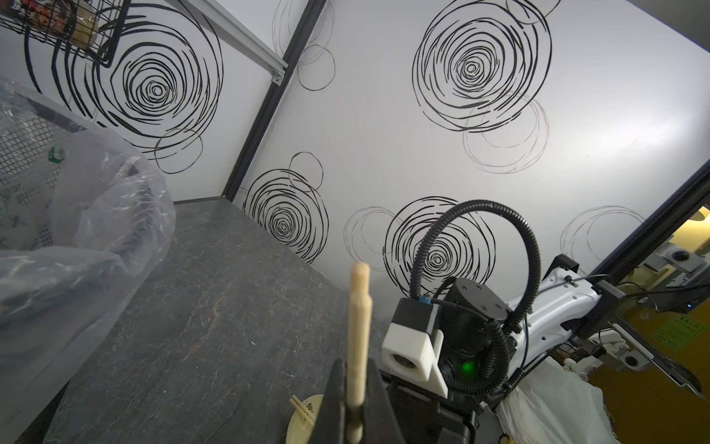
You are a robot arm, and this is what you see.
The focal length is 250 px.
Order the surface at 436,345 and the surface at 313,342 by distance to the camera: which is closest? The surface at 436,345.
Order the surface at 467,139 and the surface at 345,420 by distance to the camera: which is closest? The surface at 345,420.
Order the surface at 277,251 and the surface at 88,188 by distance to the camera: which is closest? The surface at 88,188.
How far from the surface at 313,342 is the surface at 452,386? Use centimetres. 36.2 centimetres.
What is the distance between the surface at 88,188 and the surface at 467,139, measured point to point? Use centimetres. 71.9 centimetres.
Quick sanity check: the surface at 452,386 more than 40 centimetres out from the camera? No.
